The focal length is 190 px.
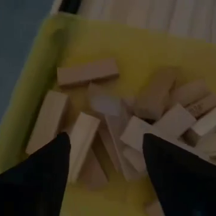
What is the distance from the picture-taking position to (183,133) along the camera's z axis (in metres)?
0.202

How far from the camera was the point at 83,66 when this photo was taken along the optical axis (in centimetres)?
23.7

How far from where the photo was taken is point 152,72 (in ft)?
0.789

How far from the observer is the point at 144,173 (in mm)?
188

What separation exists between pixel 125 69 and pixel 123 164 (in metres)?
0.117

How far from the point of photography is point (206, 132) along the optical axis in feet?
0.623

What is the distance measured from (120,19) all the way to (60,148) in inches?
9.37

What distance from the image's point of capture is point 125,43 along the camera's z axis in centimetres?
22.2

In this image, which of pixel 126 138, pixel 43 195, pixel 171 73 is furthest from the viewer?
pixel 171 73

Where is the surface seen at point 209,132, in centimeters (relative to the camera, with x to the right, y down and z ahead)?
(9.6, 2.3, 19.3)

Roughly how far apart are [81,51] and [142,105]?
0.111m

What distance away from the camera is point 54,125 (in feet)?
0.694

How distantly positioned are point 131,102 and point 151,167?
0.395 ft

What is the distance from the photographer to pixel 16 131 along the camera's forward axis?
7.75 inches

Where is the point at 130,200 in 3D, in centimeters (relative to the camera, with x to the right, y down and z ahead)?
(2.4, 9.9, 21.0)

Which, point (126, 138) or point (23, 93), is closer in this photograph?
point (126, 138)

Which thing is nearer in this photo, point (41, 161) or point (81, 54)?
point (41, 161)
